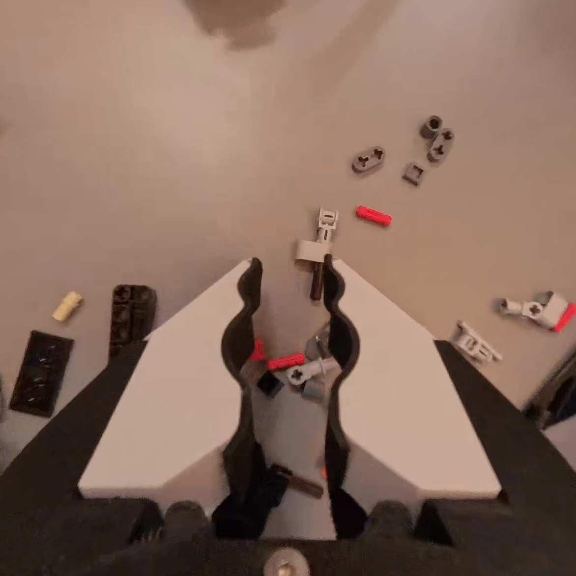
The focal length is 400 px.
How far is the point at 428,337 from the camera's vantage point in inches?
3.72

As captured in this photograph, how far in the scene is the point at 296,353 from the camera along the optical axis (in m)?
0.170

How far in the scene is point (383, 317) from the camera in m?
0.101

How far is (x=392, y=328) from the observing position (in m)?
0.097

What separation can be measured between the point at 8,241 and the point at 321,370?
0.457ft

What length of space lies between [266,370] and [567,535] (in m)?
0.123

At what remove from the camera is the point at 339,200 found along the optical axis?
0.177 meters

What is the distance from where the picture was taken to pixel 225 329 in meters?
0.096

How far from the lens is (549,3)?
0.193 meters

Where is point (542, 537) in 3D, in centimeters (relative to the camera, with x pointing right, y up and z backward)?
(3.6, -3.6, -5.6)

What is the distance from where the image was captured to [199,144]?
0.572 ft

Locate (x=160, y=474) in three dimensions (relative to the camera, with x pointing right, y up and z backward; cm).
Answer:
(-2.1, -3.1, -6.4)

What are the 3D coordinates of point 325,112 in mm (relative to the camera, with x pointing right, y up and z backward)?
(17, 78, -180)

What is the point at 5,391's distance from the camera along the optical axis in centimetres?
15.9
